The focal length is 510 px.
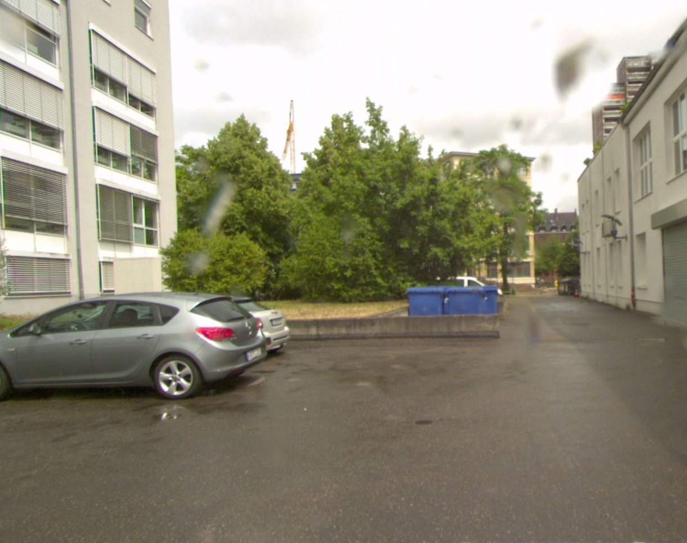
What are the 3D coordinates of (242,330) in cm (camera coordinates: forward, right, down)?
(847, -141, 92)

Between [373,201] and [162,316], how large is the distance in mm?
14539

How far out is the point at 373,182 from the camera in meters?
21.0

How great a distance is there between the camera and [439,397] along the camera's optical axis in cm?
725

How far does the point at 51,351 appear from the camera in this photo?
26.8 feet

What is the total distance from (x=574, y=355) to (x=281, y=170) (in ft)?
108

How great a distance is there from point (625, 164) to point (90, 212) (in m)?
22.4

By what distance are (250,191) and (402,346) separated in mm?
25385

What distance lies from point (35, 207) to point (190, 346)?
15.5 meters

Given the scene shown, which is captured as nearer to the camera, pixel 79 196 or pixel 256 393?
pixel 256 393

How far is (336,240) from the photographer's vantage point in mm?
21721

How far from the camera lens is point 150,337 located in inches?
310

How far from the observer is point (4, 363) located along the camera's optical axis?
8.30 meters

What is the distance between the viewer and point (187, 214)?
3669 centimetres

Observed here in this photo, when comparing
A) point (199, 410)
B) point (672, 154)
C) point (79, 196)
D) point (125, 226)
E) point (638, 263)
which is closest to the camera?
point (199, 410)

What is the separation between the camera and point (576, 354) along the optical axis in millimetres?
9759

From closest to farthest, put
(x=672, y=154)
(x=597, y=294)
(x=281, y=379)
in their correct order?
(x=281, y=379)
(x=672, y=154)
(x=597, y=294)

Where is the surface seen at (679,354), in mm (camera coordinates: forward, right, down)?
(8502, 6363, 1573)

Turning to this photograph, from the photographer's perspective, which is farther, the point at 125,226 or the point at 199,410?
the point at 125,226

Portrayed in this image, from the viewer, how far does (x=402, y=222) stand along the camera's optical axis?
23.1 meters

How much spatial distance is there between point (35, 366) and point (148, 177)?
2035cm

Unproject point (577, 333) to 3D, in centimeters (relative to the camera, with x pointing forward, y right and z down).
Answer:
(1355, 673, 177)

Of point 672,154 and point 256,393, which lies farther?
point 672,154
